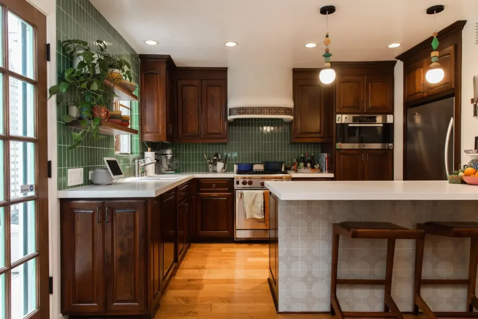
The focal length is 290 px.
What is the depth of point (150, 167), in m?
3.590
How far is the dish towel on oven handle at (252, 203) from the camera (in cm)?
372.9
